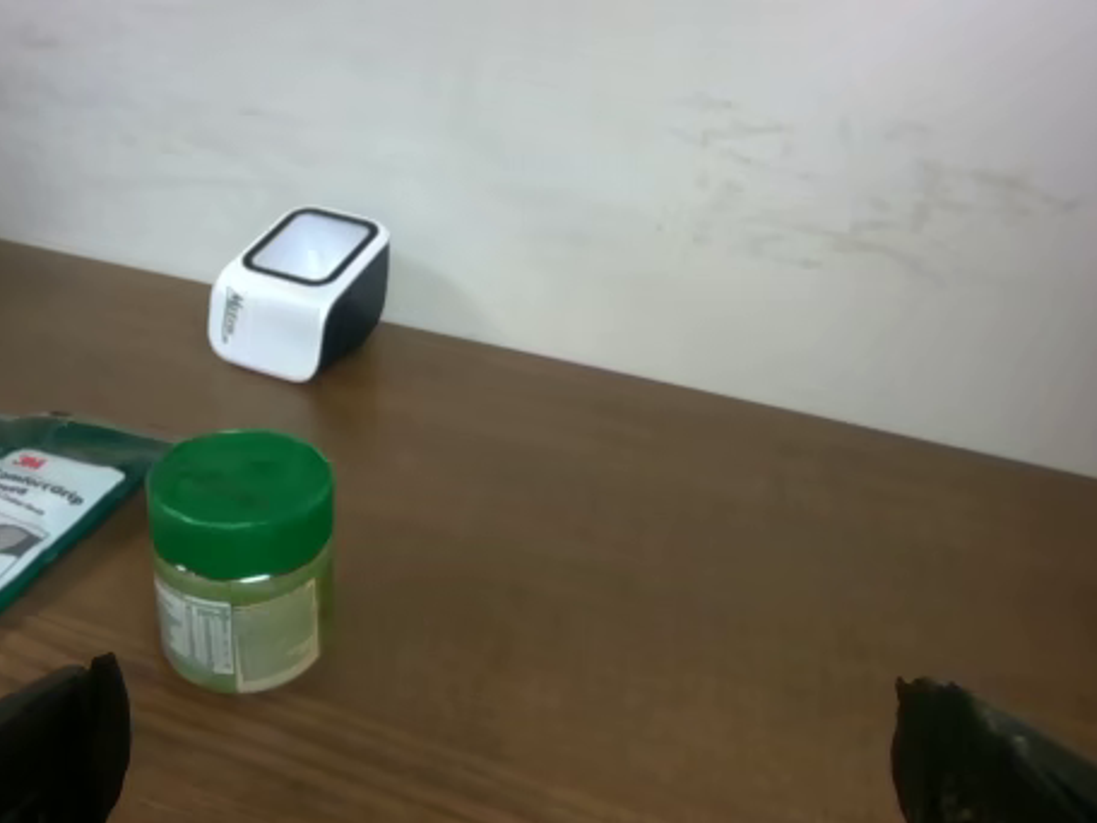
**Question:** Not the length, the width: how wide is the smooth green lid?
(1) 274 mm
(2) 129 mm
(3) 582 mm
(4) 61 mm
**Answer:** 4

